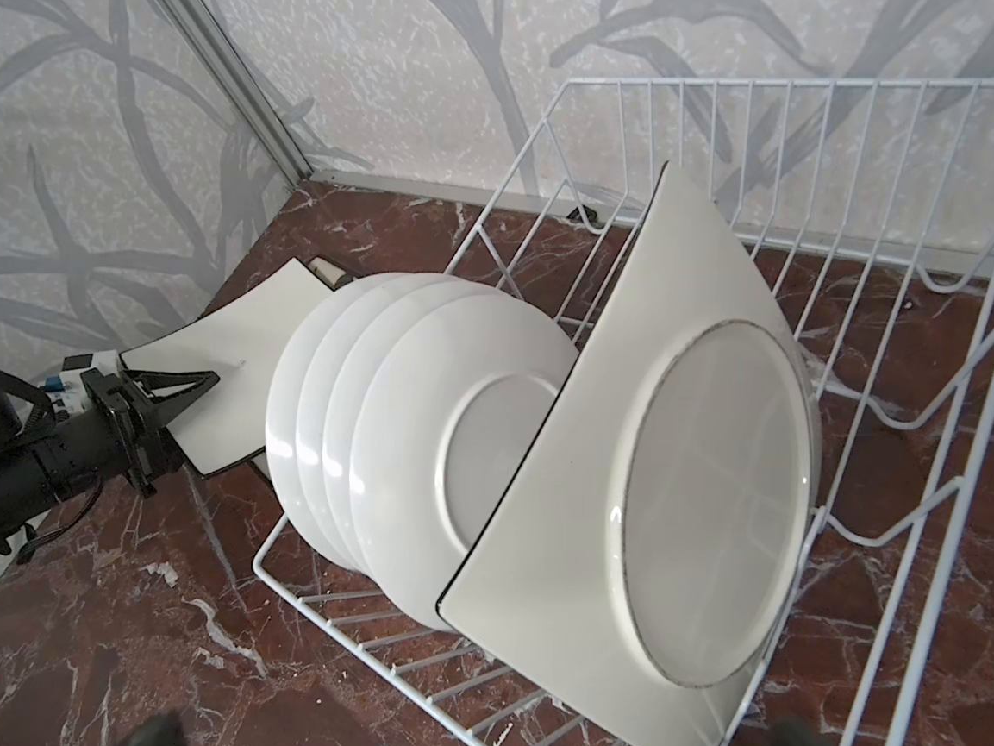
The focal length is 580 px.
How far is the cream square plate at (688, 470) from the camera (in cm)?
26.3
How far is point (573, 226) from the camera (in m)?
0.581
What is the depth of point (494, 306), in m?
0.358
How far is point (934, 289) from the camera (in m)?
0.415
